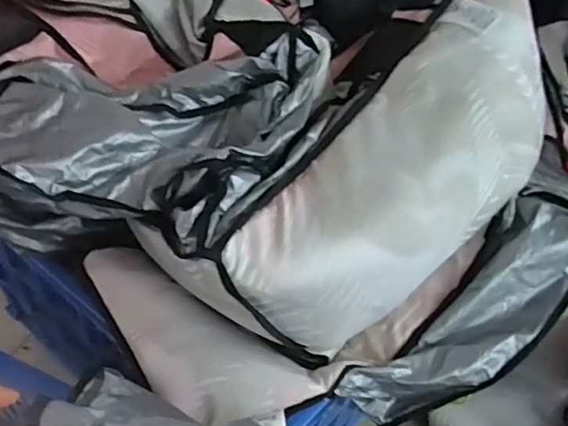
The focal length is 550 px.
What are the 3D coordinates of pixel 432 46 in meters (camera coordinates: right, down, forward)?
(0.176, -0.191, 0.721)

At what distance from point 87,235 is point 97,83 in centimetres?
20.3

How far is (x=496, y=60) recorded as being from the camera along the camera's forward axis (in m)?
0.709

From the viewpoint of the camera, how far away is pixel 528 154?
0.710 metres

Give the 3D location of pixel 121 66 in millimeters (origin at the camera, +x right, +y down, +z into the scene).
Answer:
(-230, -198, 816)

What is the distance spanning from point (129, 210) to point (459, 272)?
16.53 inches

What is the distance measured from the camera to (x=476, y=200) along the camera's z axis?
0.650 metres

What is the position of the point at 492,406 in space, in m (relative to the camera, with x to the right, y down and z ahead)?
(0.442, 0.414, 1.142)

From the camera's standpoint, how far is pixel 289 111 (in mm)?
696

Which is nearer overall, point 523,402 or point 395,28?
point 395,28

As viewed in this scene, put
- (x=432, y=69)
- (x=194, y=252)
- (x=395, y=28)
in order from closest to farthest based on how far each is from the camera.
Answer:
(x=194, y=252)
(x=432, y=69)
(x=395, y=28)

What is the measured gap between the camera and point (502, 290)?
685 millimetres

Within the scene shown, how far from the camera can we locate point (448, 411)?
1.169 meters

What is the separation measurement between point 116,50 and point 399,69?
389mm

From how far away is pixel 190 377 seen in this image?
640 mm

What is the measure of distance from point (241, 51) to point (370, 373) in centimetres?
43.1

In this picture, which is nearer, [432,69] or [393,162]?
[393,162]

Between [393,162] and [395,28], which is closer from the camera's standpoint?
[393,162]

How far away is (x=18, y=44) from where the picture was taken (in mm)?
750

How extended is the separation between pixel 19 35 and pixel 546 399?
1.120 metres

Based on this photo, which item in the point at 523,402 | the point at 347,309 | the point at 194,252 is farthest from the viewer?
the point at 523,402

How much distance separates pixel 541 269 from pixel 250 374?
0.378 m

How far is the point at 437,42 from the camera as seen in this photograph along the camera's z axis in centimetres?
72.4
